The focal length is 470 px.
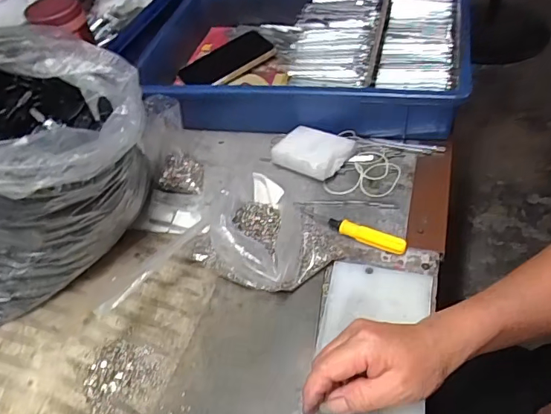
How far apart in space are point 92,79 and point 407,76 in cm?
34.4

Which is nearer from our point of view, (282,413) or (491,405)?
(282,413)

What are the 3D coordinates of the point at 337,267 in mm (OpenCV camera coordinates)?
(61, 59, 455)

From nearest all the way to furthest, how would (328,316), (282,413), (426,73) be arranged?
(282,413)
(328,316)
(426,73)

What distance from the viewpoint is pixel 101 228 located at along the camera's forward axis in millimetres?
443

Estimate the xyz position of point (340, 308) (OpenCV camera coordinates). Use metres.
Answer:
(0.059, 0.091, 0.424)

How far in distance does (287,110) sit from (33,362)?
14.85 inches

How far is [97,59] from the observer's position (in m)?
0.446

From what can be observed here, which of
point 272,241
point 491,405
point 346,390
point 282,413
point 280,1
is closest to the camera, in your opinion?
point 346,390

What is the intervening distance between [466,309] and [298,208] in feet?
0.674

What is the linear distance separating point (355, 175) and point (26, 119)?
33.8 cm

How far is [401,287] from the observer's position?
1.408ft

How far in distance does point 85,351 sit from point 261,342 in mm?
166

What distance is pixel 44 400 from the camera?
42.1 cm

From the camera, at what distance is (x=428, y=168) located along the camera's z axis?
52.5 cm

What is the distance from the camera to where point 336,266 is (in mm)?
456

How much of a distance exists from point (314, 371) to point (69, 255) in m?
0.250

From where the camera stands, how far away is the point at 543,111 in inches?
52.61

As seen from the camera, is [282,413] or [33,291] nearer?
[282,413]

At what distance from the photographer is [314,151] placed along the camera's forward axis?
1.769 ft

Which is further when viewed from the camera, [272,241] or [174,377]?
[272,241]

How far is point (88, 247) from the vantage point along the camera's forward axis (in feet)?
1.471

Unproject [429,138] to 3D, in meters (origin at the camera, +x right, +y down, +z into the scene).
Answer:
(0.184, -0.081, 0.558)
